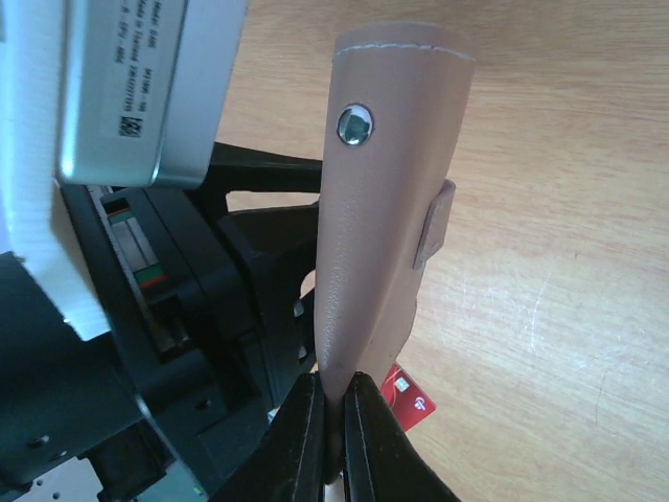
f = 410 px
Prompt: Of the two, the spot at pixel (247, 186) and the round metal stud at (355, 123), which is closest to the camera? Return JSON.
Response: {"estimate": "round metal stud at (355, 123)"}

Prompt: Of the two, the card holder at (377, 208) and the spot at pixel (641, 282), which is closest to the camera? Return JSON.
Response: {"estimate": "card holder at (377, 208)"}

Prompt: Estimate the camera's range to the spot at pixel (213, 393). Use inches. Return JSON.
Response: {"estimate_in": 3.2}

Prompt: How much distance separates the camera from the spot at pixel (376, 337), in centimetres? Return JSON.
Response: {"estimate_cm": 8.7}

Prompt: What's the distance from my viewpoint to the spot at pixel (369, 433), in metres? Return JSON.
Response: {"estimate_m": 0.065}

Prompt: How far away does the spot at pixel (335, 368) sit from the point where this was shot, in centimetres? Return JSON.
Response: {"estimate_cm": 7.8}

